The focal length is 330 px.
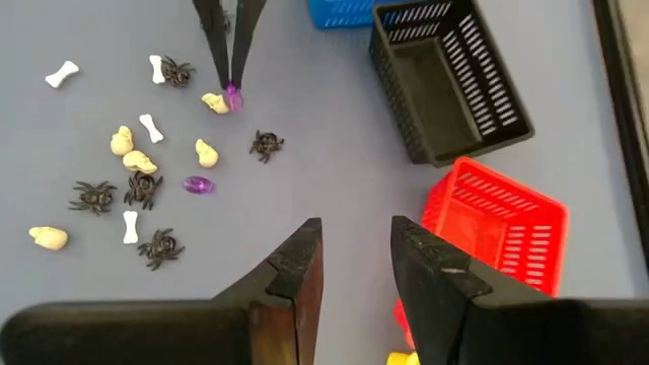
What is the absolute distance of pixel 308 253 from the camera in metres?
0.077

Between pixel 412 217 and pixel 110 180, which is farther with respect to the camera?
pixel 412 217

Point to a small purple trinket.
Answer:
[233, 98]

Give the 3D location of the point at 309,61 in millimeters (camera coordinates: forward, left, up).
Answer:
(324, 13, 119)

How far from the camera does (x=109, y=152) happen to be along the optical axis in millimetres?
267

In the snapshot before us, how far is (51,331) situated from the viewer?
3.4cm

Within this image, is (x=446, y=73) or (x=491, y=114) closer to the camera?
(x=491, y=114)

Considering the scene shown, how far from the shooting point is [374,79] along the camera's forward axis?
335mm

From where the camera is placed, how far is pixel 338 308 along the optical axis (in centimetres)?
27.8

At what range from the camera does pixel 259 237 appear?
27.7 cm

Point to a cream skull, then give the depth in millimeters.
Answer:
(212, 101), 283 millimeters

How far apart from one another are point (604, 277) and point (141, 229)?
0.452 meters

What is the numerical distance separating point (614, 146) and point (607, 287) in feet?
0.544

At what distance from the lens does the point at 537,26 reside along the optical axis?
0.401 m

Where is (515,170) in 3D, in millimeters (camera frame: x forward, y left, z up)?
(348, -205, 12)

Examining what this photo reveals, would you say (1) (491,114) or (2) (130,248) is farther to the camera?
(1) (491,114)

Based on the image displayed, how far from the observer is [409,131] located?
0.300 meters

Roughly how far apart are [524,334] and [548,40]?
1.559 feet
